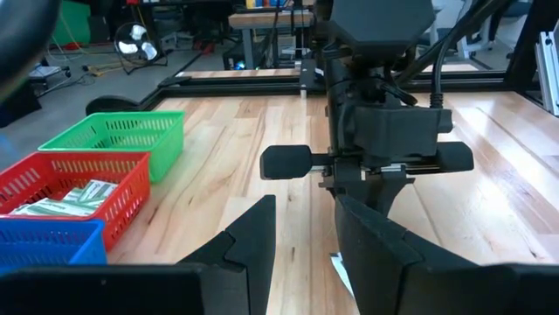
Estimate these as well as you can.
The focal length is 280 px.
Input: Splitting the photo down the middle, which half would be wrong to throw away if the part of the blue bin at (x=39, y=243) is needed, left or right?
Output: left
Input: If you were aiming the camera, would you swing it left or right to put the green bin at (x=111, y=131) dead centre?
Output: left
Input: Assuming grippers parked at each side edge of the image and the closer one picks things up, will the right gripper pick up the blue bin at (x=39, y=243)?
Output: no
